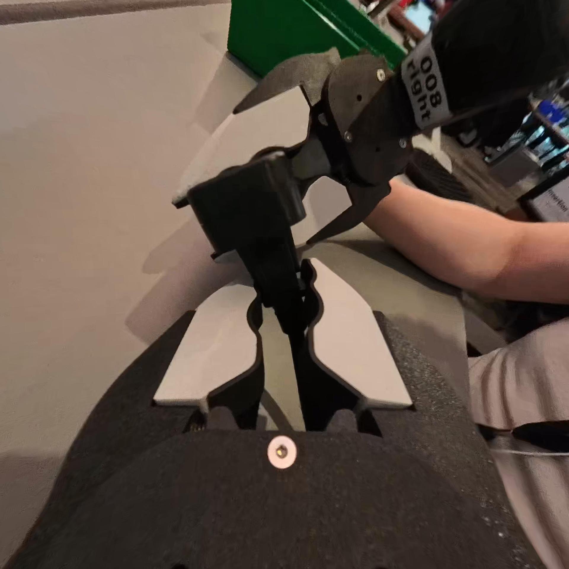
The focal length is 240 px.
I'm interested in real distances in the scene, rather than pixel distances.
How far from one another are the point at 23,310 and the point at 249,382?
155mm

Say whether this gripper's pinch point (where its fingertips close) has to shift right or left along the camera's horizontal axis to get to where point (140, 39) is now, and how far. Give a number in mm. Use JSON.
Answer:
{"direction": "left", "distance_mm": 174}

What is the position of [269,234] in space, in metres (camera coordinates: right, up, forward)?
(-0.006, 0.019, 0.091)

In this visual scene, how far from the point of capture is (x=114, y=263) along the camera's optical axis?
0.169 m

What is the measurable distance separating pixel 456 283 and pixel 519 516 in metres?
0.229

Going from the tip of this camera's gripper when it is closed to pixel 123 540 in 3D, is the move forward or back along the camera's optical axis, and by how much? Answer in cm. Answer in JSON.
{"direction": "back", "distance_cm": 10.6}

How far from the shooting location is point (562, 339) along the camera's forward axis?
0.253 metres

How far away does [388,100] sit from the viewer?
0.146 m

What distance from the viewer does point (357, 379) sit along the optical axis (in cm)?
6.8

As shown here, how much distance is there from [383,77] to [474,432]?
18.1 centimetres

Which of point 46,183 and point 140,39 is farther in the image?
point 140,39

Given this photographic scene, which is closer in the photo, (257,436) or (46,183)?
(257,436)

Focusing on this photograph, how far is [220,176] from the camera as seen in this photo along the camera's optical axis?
0.277ft

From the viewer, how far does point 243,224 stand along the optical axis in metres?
0.089

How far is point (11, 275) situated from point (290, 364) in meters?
0.187

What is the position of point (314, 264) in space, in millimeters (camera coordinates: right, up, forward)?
(16, 10, 123)

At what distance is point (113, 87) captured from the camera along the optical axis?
239mm

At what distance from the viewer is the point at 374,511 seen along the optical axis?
0.042 meters

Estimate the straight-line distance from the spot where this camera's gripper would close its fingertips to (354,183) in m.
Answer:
0.074

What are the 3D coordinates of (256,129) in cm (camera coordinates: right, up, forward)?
(-1.5, 8.2, 12.6)

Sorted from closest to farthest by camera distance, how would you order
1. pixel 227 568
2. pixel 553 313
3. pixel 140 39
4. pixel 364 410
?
pixel 227 568 < pixel 364 410 < pixel 140 39 < pixel 553 313

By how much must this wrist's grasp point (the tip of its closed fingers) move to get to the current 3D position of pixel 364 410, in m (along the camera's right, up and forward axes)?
(0.022, -0.041, -0.082)

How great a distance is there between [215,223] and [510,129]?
4.662m

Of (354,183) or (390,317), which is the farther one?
(390,317)

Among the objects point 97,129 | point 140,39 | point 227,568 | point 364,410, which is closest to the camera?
point 227,568

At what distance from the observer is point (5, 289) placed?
0.451 ft

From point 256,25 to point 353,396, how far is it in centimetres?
47.0
